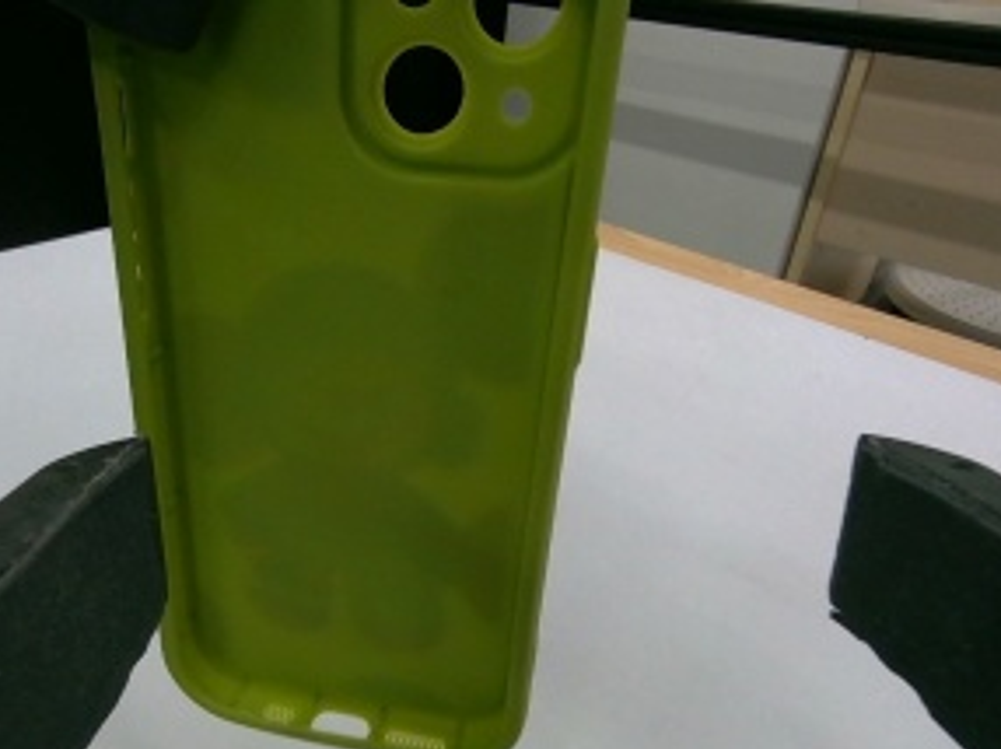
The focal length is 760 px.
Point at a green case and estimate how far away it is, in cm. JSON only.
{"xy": [355, 253], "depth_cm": 12.1}
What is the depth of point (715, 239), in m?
1.528
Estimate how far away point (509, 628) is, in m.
0.142
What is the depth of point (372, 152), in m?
0.115
